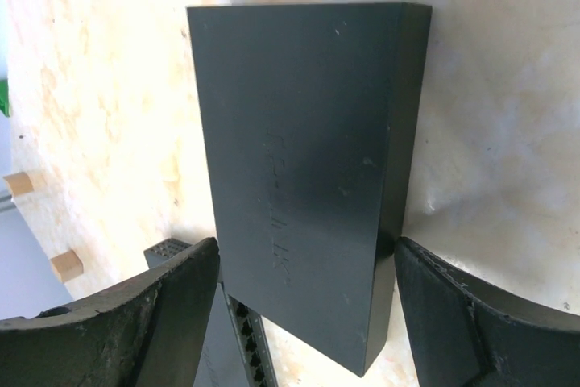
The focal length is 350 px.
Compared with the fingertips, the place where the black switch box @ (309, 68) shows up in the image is higher.
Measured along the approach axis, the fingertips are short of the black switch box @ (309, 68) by 3.2 centimeters.
